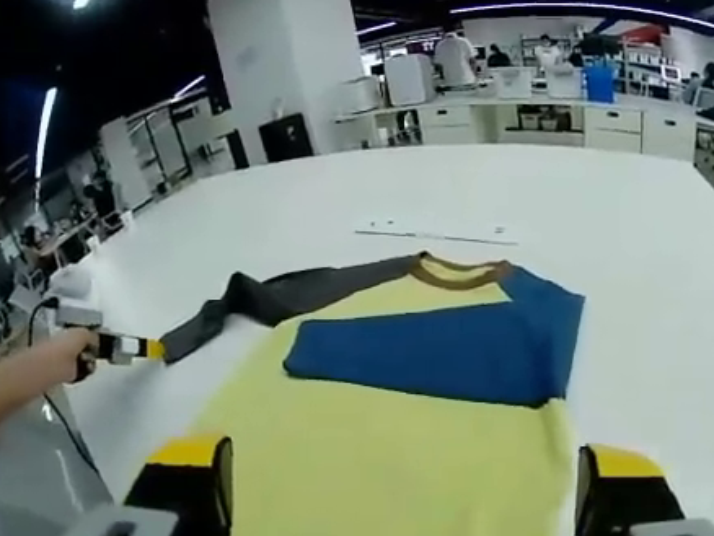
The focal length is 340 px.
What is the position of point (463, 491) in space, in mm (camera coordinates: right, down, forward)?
(75, 166, 206)

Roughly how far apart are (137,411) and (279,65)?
307.4 centimetres

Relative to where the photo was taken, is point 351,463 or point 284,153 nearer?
point 351,463

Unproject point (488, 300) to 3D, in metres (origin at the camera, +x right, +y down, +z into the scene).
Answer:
(0.148, 0.037, 0.368)

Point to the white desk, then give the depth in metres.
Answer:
[641, 277], 0.318 metres

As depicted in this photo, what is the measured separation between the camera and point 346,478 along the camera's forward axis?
0.243 meters

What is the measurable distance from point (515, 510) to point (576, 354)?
0.165 metres

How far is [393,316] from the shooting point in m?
0.389

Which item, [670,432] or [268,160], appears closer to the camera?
[670,432]

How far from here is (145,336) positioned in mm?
520

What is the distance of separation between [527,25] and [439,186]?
6.218m

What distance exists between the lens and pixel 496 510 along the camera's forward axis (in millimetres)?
184

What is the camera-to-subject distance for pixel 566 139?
3408mm

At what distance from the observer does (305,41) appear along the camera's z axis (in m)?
2.610

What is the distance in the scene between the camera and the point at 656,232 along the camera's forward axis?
38.1 cm

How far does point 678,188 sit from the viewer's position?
476 mm

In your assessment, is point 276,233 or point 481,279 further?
point 276,233

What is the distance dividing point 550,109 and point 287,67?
3414 mm
